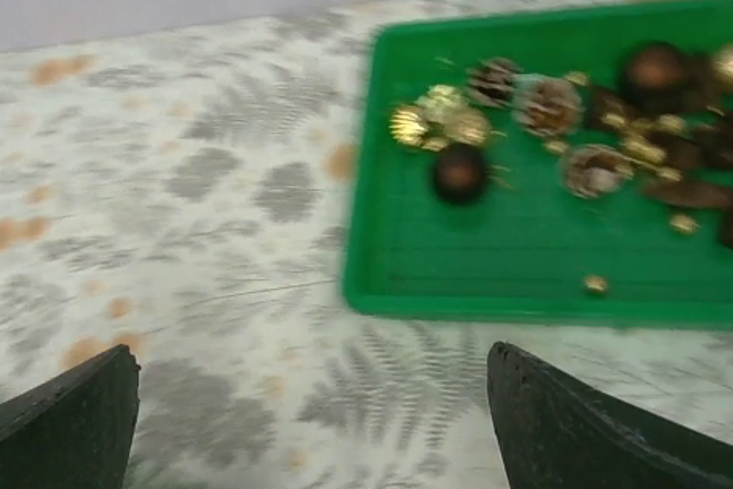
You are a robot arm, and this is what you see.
remaining end effector advance to the green tray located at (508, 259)? Answer: Looks like 23.0 centimeters.
If you want to line up with the green tray, is it a left or a right move? Answer: Right!
